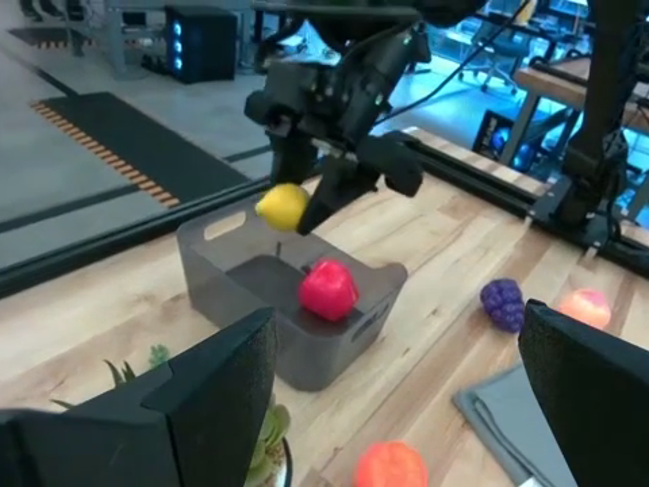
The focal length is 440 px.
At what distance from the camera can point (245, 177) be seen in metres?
2.588

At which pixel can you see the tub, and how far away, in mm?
(291, 300), 482 mm

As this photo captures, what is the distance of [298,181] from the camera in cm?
43.3

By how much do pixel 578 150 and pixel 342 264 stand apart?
1.313 feet

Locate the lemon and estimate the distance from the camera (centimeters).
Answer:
(280, 204), 38.7 centimeters

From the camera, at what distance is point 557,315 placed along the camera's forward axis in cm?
9.1

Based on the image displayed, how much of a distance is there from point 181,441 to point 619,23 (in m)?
0.603

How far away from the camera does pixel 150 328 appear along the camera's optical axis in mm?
425

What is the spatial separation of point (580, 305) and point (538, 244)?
0.610 feet

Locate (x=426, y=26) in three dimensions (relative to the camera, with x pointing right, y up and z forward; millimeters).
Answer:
(98, 207, 411)

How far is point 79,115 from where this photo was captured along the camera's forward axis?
2933 millimetres

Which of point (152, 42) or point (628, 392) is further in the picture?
point (152, 42)

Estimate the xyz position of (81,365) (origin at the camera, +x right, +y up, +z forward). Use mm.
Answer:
(-205, -104, 383)

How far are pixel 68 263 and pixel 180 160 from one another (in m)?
2.308

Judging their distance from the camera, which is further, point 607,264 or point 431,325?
point 607,264

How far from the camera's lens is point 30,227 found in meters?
1.946

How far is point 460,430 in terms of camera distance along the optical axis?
0.378 m

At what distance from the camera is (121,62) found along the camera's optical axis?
12.020 ft

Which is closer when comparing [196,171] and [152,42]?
[196,171]
